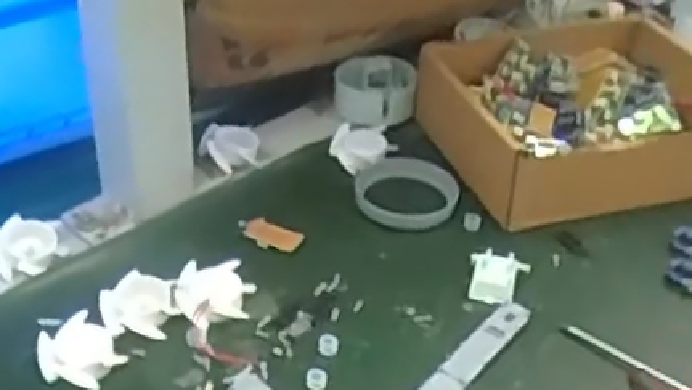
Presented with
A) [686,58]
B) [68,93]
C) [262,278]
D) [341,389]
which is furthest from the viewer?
[686,58]

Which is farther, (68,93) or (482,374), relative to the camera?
(68,93)

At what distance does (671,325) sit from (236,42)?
28.0 cm

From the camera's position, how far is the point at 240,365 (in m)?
0.461

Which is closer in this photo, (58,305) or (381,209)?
(58,305)

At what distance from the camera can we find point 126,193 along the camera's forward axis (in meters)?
0.557

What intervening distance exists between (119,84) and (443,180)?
205 mm

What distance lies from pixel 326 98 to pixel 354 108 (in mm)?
28

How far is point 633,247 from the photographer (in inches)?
22.79

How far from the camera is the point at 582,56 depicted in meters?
0.687

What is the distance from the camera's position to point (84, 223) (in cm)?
55.2

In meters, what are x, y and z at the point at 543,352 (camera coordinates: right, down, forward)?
(0.095, 0.076, 0.499)

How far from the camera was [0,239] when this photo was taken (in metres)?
0.517

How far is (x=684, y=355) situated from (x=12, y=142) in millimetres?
393

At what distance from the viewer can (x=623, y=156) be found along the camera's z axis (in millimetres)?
581

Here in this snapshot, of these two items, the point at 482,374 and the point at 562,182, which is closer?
the point at 482,374

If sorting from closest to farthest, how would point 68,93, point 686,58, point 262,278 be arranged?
point 262,278
point 68,93
point 686,58

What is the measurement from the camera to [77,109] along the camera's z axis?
23.61 inches

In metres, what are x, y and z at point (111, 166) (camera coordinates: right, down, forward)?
(-0.132, -0.016, 0.552)

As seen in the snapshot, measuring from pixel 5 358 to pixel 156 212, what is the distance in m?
0.129

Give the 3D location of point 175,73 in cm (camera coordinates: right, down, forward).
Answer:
(-9.0, -6.5, 52.3)

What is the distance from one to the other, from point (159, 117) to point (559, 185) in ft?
0.755

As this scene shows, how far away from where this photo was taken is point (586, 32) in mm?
695
